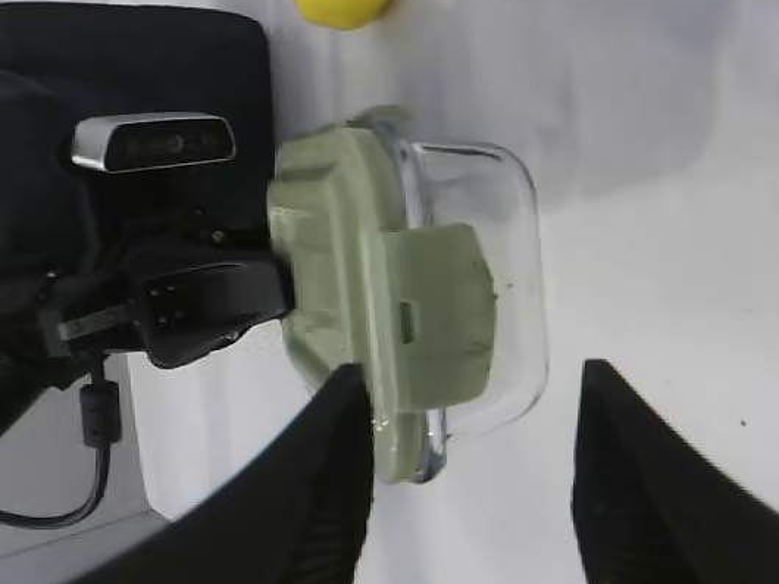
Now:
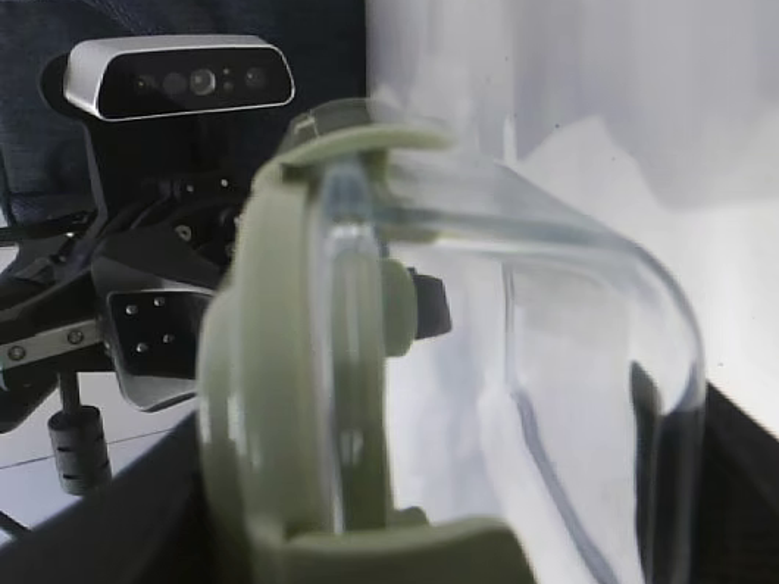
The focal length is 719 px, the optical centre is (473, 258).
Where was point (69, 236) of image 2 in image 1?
[51, 275]
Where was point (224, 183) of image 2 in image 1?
[198, 212]
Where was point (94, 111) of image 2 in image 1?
[101, 166]
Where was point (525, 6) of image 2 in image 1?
[406, 90]
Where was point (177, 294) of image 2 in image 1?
[193, 274]
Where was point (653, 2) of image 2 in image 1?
[490, 81]
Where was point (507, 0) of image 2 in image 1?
[392, 87]
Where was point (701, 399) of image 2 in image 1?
on the gripper
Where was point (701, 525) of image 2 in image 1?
on the gripper
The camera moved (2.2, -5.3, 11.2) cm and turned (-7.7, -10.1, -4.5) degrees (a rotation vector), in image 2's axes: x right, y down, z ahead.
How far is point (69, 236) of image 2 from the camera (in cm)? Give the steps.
In image 1: (51, 275)
Lens distortion: small
Without the rotation = (51, 275) rotated by (7.7, 10.1, 4.5) degrees = (208, 154)
Shift in x = 208 − 69 = 139 px
Pixels from centre = 208 − 473 = -265 px
Depth = (focal length × move right − pixels from centre × move ahead) / shift = (719 × 2.2 − (-265) × 11.2) / 139 = (1581.8 − (-2968)) / 139 = 4549.8 / 139 = 32.7 cm
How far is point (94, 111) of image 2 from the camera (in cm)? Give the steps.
In image 1: (101, 166)
Lens distortion: small
Without the rotation = (101, 166) rotated by (7.7, 10.1, 4.5) degrees = (253, 52)
Shift in x = 253 − 94 = 159 px
Pixels from centre = 253 − 473 = -220 px
Depth = (focal length × move right − pixels from centre × move ahead) / shift = (719 × 2.2 − (-220) × 11.2) / 159 = (1581.8 − (-2464)) / 159 = 4045.8 / 159 = 25.4 cm
